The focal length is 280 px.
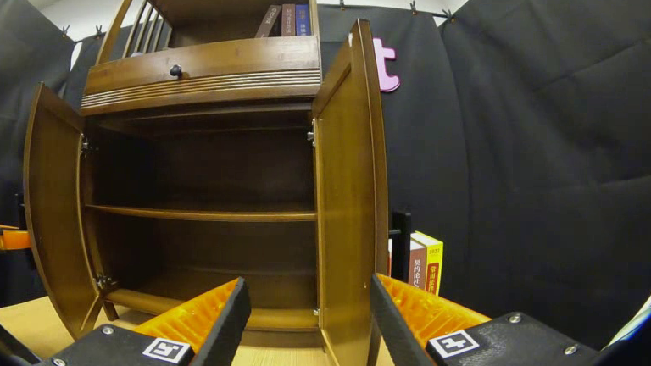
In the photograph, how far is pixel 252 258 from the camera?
79.9 cm

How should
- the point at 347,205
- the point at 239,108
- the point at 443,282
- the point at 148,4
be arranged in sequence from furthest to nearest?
the point at 443,282
the point at 148,4
the point at 239,108
the point at 347,205

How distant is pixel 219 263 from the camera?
0.791 m

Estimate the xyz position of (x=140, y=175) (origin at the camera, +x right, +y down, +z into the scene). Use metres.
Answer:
(-0.527, -0.008, 0.648)

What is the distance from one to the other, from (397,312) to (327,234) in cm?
27.4

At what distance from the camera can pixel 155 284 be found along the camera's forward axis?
1.941 feet

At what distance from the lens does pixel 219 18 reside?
71.5 centimetres

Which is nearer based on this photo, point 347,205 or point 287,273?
point 347,205

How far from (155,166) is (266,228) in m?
0.414

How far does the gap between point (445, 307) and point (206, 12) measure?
100.2 cm

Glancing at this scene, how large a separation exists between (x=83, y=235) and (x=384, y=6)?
1.448 meters

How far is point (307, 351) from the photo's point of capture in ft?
1.682

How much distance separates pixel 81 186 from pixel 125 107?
9.32 inches

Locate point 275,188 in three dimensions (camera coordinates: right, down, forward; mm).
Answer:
(-146, 20, 779)

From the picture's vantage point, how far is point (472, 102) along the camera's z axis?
898 mm

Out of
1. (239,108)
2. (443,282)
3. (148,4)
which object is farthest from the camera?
(443,282)

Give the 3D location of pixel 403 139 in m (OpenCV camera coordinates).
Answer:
(0.265, -0.162, 0.883)

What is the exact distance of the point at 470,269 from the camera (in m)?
0.879

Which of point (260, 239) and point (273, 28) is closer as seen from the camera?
point (273, 28)

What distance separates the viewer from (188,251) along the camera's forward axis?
0.777 metres

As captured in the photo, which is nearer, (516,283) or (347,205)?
(347,205)

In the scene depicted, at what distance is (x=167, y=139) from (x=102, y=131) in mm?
279

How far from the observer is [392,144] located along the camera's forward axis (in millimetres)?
877
